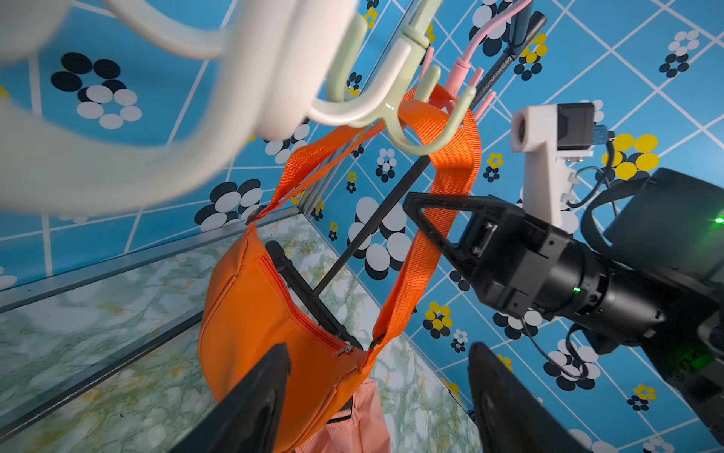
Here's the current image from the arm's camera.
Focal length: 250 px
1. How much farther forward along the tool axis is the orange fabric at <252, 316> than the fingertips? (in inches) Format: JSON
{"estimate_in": 6.4}
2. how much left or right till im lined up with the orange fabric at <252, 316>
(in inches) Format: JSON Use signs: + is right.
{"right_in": -5.9}
